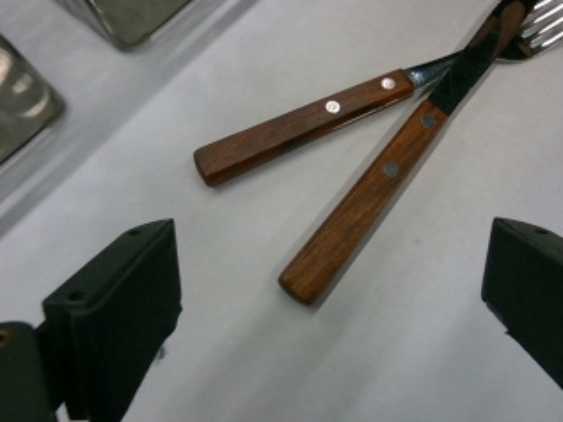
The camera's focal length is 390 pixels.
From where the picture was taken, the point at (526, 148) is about 16.1cm away.
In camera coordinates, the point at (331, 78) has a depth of 17.8cm.
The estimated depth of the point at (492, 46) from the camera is 17.1cm.
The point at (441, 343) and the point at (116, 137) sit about 15.9cm from each other.
